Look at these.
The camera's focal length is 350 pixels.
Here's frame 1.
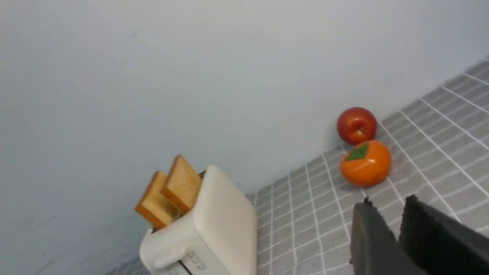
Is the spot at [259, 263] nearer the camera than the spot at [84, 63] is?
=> yes
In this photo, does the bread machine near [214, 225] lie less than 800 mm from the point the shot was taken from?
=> yes
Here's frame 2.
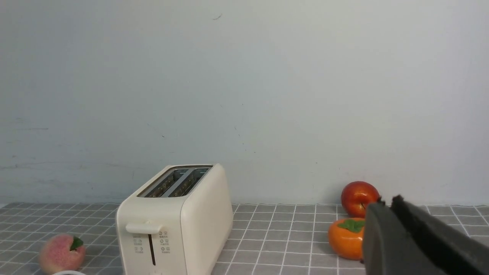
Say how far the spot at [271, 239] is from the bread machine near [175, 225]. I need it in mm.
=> ~261 mm
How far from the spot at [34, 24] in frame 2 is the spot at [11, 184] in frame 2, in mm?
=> Just about 515 mm.
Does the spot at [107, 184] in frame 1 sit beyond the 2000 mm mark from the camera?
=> no
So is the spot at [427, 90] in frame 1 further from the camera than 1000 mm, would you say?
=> no
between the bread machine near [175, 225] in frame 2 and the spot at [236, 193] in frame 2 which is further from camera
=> The spot at [236, 193] in frame 2, it's more distant.
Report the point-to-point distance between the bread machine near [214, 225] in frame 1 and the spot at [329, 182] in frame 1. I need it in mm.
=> Around 273 mm, point to point.
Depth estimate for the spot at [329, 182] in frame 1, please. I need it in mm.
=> Somewhere near 693 mm.
